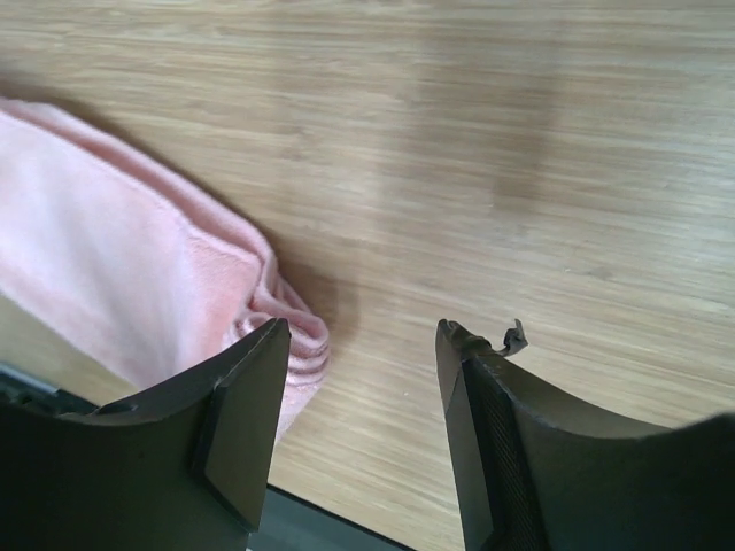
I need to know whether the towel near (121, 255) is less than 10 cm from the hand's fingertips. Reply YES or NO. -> NO
